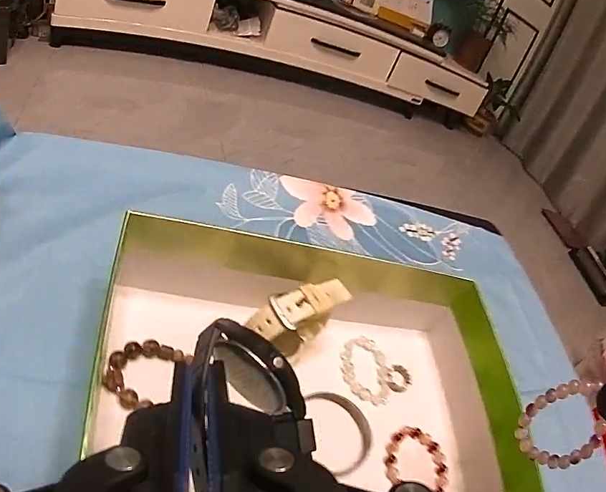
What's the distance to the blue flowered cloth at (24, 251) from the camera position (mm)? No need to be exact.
275
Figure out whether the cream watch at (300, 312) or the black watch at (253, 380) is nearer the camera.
black watch
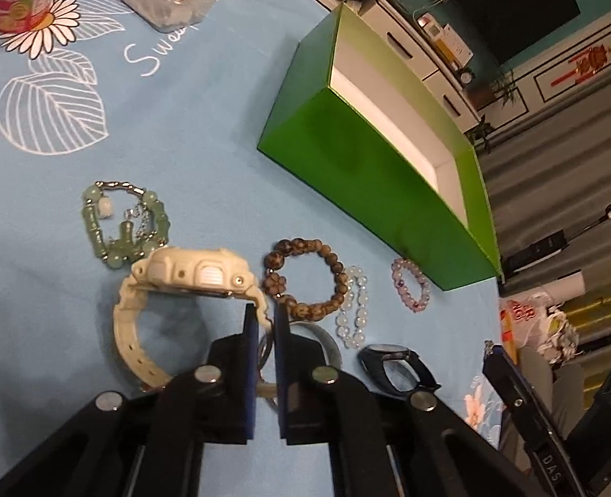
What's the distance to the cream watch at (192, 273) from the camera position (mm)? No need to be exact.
100
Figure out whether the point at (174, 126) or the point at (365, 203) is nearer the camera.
point at (174, 126)
